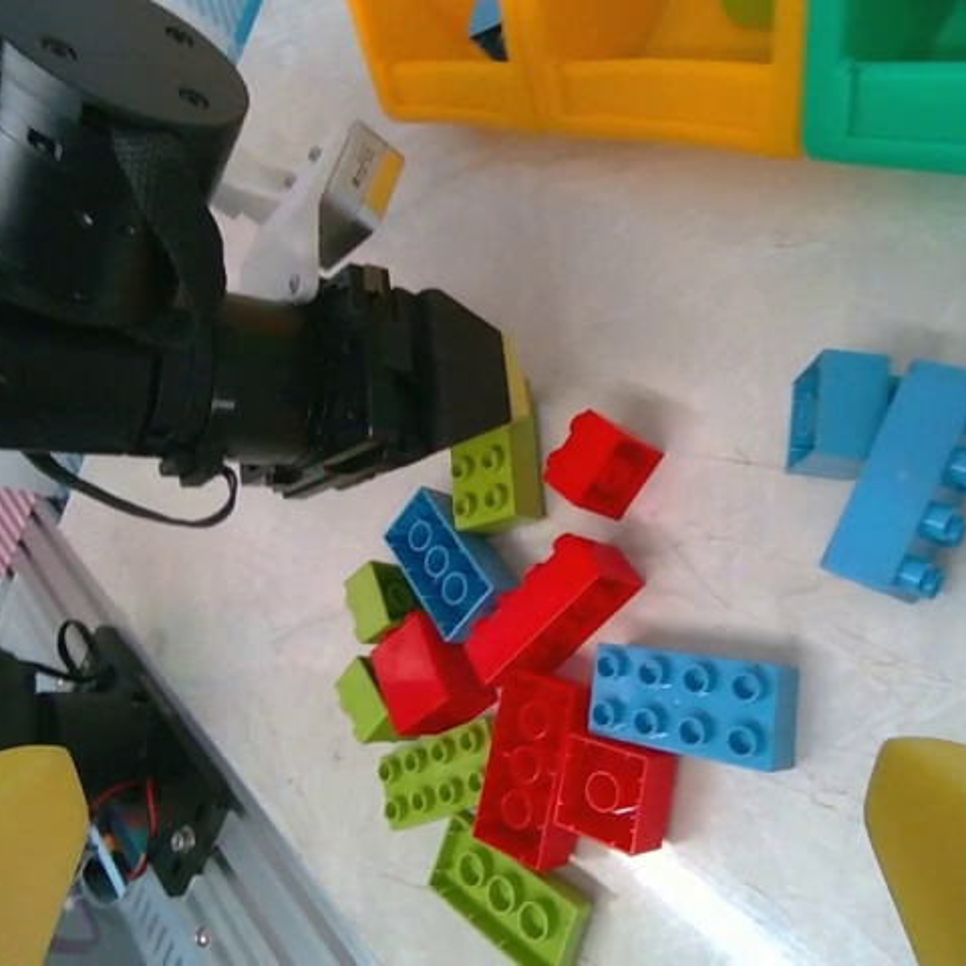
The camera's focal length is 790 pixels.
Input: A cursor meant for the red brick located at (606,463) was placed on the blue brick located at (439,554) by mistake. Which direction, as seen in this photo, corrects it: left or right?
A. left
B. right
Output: B
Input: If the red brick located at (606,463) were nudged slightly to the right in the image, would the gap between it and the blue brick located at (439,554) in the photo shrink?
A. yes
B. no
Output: B
